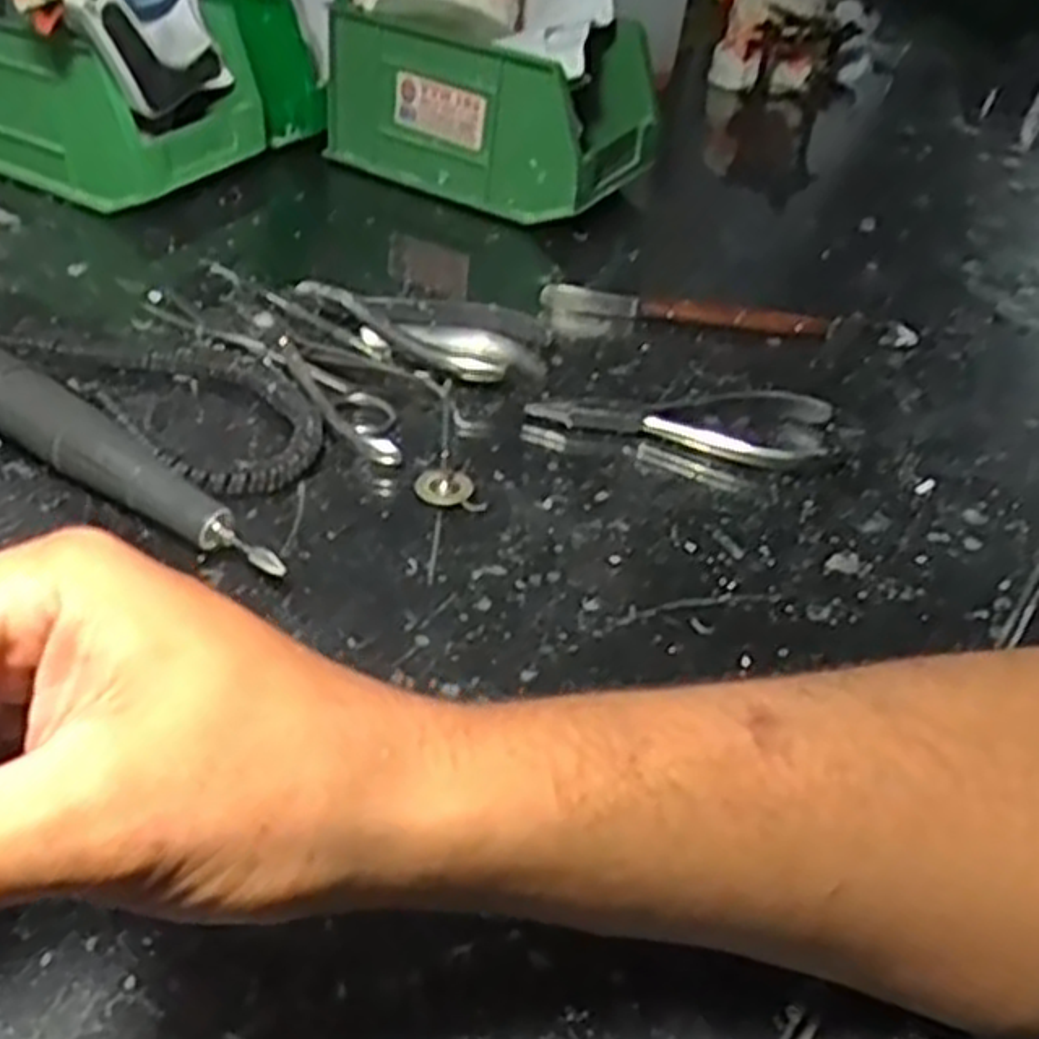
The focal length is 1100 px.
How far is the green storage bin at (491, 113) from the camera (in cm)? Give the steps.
Opposite edges: (326, 105), (659, 124)
True span parallel to the image plane ~ 19.2 cm
Apparent span = sqrt((659 - 326)**2 + (124 - 105)**2) = 334 px
Distance from the camera = focal length * true span / apparent span = 1100 * 19.2 / 334 = 63.2 cm
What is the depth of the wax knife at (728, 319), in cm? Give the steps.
Opposite edges: (541, 298), (918, 335)
True span parallel to the image plane ~ 18.2 cm
Apparent span = sqrt((918 - 541)**2 + (335 - 298)**2) = 379 px
Distance from the camera = focal length * true span / apparent span = 1100 * 18.2 / 379 = 52.8 cm
